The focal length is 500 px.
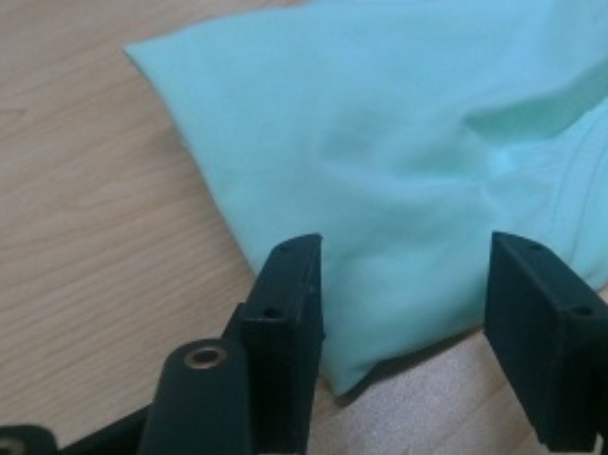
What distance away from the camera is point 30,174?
0.16 m

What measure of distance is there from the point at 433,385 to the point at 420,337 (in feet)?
0.06

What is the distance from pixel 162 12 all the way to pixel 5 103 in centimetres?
6.6

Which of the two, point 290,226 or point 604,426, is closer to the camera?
point 604,426

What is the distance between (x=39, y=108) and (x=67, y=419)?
111 millimetres

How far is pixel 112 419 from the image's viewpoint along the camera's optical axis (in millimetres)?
116

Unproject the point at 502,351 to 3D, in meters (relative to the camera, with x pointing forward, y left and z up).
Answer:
(0.084, -0.035, -0.022)

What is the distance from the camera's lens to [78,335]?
5.08 inches

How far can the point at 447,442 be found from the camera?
102 mm

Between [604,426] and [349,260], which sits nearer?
[604,426]

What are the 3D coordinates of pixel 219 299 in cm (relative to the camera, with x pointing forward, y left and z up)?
(12.9, 2.1, -1.8)

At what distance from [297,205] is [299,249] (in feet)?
0.06

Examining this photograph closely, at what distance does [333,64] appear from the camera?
4.95 inches

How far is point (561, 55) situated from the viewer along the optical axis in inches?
5.00

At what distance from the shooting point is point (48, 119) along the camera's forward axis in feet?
0.57

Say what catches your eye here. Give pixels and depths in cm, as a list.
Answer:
- desk (10,201): 15.7 cm

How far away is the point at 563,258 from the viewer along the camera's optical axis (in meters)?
0.10

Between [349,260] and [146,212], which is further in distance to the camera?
[146,212]
